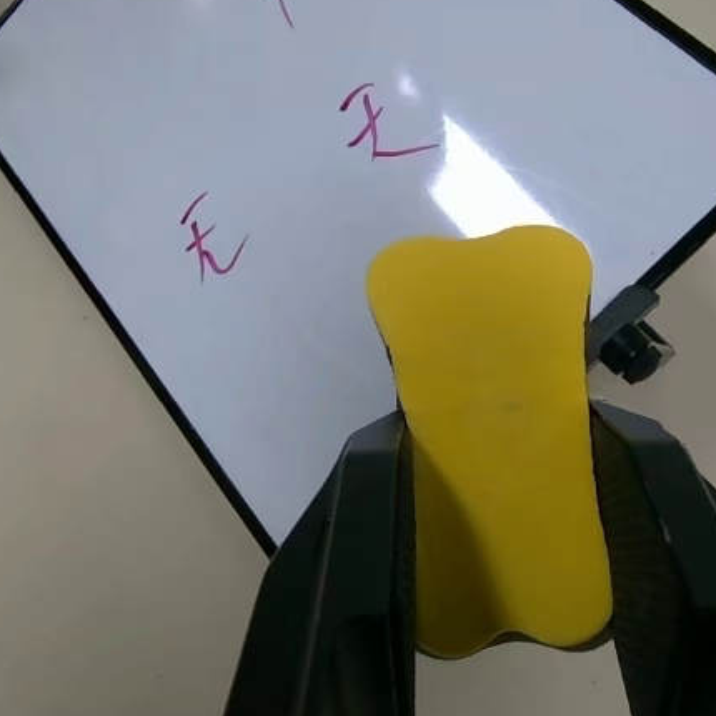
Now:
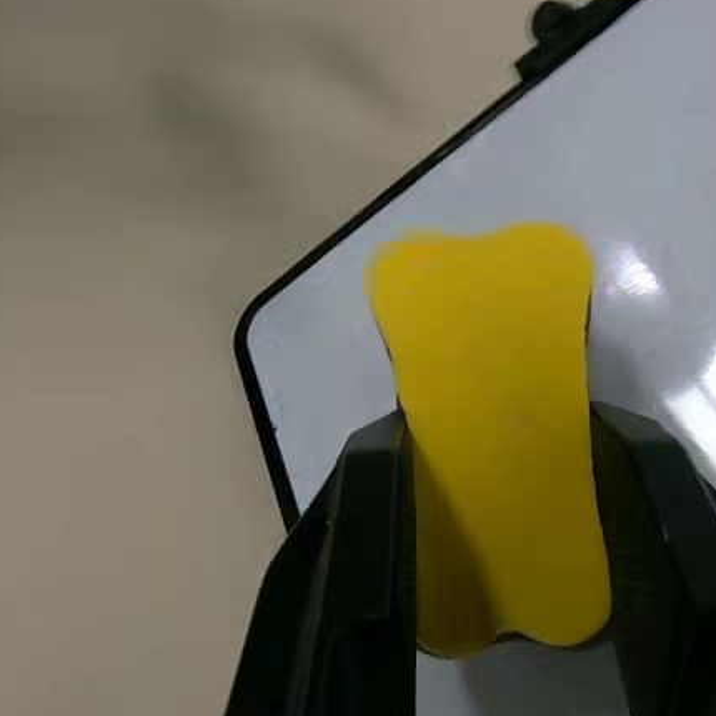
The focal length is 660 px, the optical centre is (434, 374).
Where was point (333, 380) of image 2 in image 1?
[11, 98]
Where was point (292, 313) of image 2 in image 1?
out of view
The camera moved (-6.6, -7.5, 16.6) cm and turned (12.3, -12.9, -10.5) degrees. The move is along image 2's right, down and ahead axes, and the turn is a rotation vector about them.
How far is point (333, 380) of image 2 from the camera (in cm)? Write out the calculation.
Same point in image 1: (11, 98)
Lens distortion: small
Corrected for the turn = (11, 98) rotated by (-12.3, 12.9, 10.5) degrees = (251, 223)
Shift in y = 223 − 380 = -157 px
Pixels from centre = 223 − 374 = -151 px
Depth = (focal length × move down − pixels from centre × move ahead) / shift = (660 × (-7.5) − (-151) × 16.6) / (-157) = (-4950 − (-2506.6)) / (-157) = -2443.4 / (-157) = 15.6 cm
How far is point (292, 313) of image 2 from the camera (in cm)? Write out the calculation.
Same point in image 1: out of view, so can't triangulate
Depth by eye ≈ 16.3 cm
